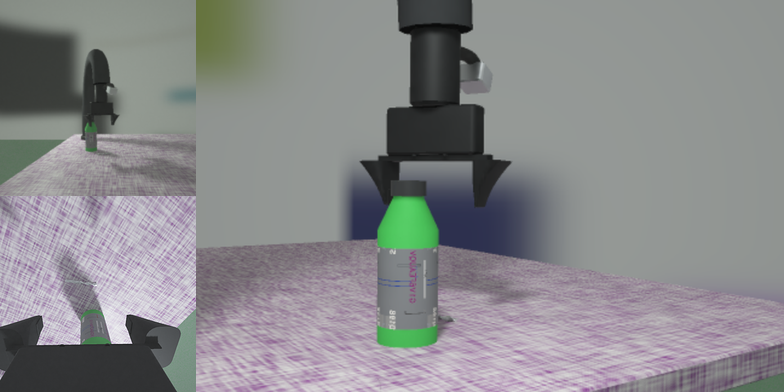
more distant: the point at 164,271 or the point at 191,310 = point at 191,310
more distant: the point at 122,230 or the point at 112,291 = point at 112,291
the point at 12,276 distance from viewpoint (mm) = 224
depth of the point at 97,269 (mm) = 237
